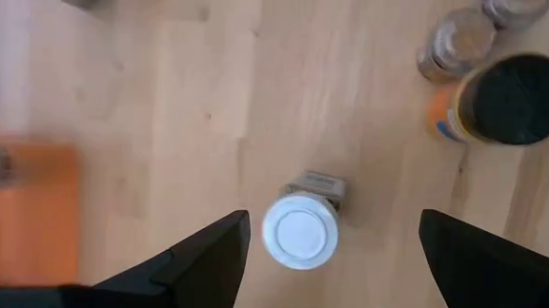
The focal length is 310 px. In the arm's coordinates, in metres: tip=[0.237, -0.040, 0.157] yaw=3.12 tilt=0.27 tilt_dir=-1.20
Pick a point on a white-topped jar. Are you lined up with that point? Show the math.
White-topped jar: at (300, 231)
Going straight down, the gripper lands at: (335, 182)
Error right in the image ≈ -0.020 m
Error up in the image ≈ -0.019 m
Image right, in the arm's axes = (cos(yaw), sin(yaw)) = (cos(3.12), sin(3.12)) = (-1.000, 0.022)
Image up, in the arm's axes = (-sin(yaw), cos(yaw)) = (-0.022, -1.000)
Move = error right * image right + error up * image up = -0.020 * (-1.000, 0.022) + (-0.019) * (-0.022, -1.000) = (0.020, 0.019) m
Target = tip + move = (0.237, -0.040) + (0.020, 0.019) = (0.257, -0.021) m
Distance to move = sqrt(0.020^2 + 0.019^2) = 0.028 m
Lined up (within 0.02 m)? 0.028 >= 0.02, so no
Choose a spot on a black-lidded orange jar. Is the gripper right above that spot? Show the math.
Black-lidded orange jar: at (516, 95)
Going straight down, the gripper lands at: (335, 182)
Error right in the image ≈ 0.087 m
Error up in the image ≈ 0.053 m
Image right, in the arm's axes = (cos(yaw), sin(yaw)) = (cos(3.12), sin(3.12)) = (-1.000, 0.022)
Image up, in the arm's axes = (-sin(yaw), cos(yaw)) = (-0.022, -1.000)
Move = error right * image right + error up * image up = 0.087 * (-1.000, 0.022) + 0.053 * (-0.022, -1.000) = (-0.088, -0.051) m
Target = tip + move = (0.237, -0.040) + (-0.088, -0.051) = (0.149, -0.091) m
Distance to move = sqrt((-0.088)^2 + (-0.051)^2) = 0.102 m
Lined up (within 0.02 m)? 0.102 >= 0.02, so no
